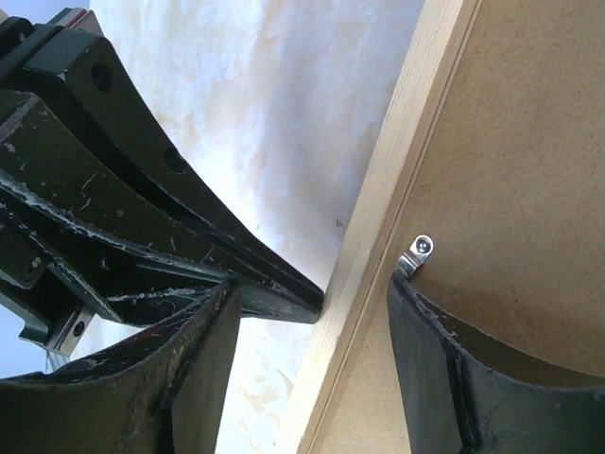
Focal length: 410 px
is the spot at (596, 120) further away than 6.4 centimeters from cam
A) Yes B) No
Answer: A)
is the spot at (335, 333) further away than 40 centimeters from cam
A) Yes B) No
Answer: B)
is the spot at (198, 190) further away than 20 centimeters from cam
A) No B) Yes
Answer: A)
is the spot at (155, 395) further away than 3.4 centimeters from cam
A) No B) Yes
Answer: B)
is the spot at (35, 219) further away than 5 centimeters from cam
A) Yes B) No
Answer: A)
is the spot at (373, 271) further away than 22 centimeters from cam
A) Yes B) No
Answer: B)
